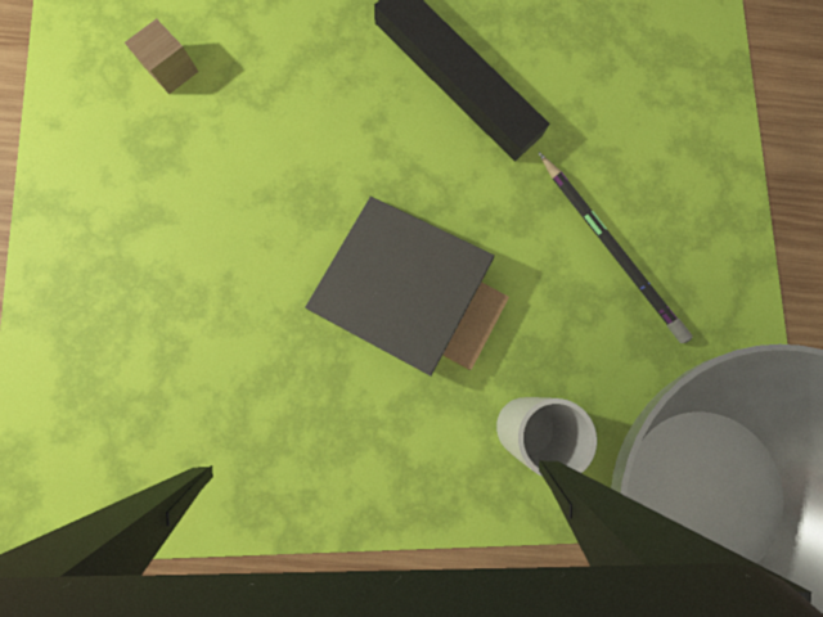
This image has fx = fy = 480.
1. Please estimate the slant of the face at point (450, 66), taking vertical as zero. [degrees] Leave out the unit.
90
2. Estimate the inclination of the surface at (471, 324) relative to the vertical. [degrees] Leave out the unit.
90
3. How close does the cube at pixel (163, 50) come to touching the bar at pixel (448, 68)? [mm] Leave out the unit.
109
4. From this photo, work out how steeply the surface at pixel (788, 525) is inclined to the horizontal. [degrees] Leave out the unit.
53
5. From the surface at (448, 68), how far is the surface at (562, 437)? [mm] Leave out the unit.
212
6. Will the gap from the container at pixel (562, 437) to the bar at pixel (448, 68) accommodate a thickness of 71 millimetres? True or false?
true
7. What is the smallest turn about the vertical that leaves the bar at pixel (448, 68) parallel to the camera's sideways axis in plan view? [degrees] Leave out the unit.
46
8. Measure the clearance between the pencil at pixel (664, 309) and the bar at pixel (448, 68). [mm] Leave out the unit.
6
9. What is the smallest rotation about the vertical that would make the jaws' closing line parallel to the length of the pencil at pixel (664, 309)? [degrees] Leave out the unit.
55
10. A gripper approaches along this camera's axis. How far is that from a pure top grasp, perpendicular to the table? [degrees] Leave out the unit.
9
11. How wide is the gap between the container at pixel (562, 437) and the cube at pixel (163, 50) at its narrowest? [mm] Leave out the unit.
261
